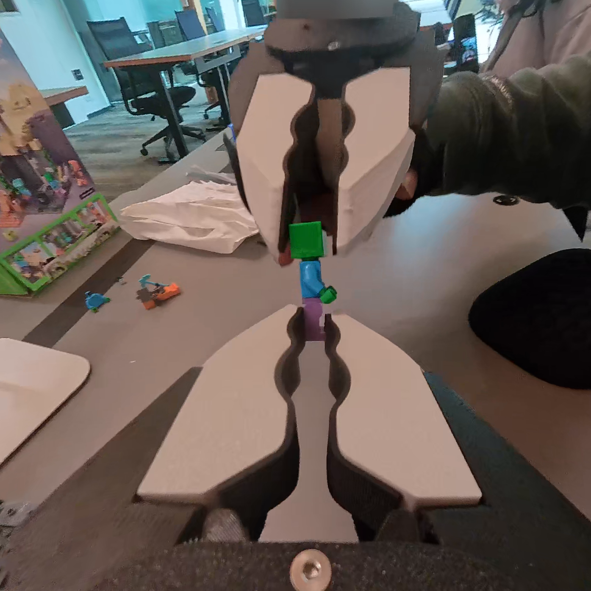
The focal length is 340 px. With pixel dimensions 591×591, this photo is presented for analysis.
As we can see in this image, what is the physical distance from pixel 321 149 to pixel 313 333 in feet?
0.351

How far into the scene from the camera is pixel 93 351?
0.365 metres

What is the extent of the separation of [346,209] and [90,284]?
45.6cm

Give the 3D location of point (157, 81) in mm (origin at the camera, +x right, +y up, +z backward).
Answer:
(-1066, 1653, -3025)

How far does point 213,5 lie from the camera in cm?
549.7

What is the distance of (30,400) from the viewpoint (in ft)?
1.041

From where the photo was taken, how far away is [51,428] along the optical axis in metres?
0.293

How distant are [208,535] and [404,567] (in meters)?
0.032

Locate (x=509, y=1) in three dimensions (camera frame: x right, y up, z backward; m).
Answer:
(0.457, 0.610, -0.775)

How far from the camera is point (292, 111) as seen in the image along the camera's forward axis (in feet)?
0.497

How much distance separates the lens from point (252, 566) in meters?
0.045

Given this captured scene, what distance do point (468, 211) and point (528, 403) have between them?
323 mm

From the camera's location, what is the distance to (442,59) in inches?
6.13

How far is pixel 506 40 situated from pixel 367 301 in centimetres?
79.9

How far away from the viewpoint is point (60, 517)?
57mm

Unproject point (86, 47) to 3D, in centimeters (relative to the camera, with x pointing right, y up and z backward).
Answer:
(-286.4, 337.9, -545.1)

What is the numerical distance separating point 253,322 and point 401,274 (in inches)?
6.98

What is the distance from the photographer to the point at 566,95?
0.253 m
